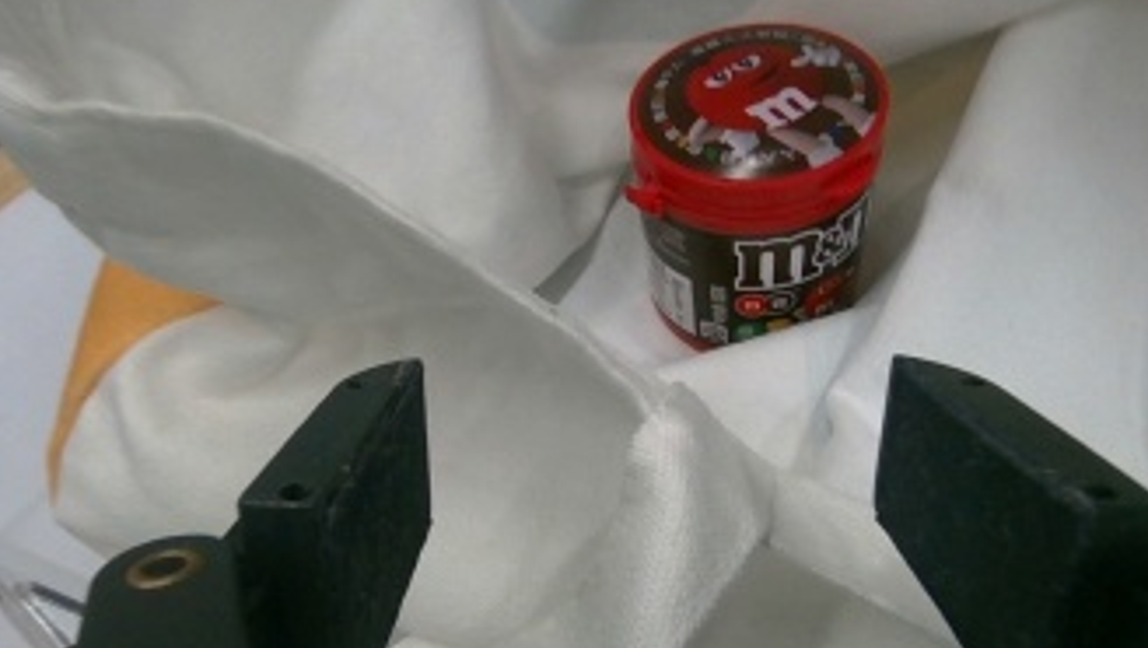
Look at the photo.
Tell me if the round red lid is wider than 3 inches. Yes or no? No.
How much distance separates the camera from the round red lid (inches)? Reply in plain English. 7.3 inches.
